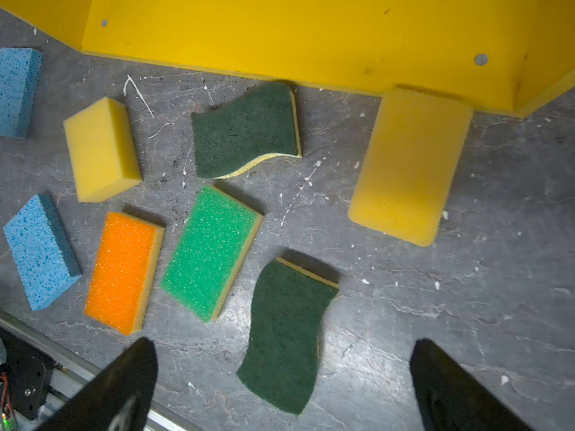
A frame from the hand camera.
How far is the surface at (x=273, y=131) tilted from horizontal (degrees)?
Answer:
3
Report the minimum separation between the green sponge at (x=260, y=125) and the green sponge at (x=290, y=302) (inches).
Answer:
3.3
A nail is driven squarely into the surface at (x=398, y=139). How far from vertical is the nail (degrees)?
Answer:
1
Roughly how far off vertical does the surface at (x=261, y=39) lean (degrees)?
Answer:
89
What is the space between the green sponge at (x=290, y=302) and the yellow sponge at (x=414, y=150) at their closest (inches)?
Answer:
2.1
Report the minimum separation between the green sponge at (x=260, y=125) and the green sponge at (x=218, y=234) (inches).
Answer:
0.4
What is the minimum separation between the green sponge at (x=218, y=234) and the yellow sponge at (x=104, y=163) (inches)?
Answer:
3.3
